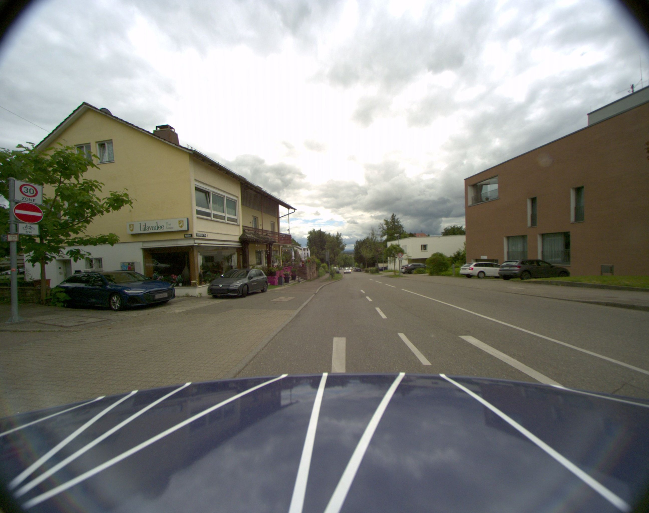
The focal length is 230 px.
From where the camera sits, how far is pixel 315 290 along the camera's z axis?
15915 millimetres

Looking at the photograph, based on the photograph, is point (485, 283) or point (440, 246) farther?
point (440, 246)

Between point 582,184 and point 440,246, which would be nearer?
point 582,184

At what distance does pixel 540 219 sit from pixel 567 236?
10.2ft

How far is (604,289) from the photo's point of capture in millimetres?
10067

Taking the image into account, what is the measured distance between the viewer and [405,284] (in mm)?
17745

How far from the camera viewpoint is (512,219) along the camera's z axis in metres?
21.7

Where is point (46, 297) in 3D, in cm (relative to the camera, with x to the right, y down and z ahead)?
(-1027, 140, 838)

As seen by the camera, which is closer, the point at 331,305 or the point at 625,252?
the point at 331,305

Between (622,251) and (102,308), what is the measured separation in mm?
27977

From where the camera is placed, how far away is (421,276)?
2854 centimetres

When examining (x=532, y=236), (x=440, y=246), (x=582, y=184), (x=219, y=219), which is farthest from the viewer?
(x=440, y=246)

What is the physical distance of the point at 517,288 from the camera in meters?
13.0

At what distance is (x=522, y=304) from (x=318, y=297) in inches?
336

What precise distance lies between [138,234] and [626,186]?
2866cm

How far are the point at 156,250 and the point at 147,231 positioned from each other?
1.03 meters

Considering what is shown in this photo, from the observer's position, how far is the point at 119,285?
8.85 m

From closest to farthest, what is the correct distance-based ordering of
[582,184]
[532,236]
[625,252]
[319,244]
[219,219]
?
[219,219] → [625,252] → [582,184] → [532,236] → [319,244]

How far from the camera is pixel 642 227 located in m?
13.7

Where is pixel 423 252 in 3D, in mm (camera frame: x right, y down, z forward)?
(21212, -1417, 49650)

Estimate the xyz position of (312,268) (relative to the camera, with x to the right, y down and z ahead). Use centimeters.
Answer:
(-179, 130, 3093)

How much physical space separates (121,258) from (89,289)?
4.09 metres

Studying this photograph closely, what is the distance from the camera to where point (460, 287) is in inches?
589
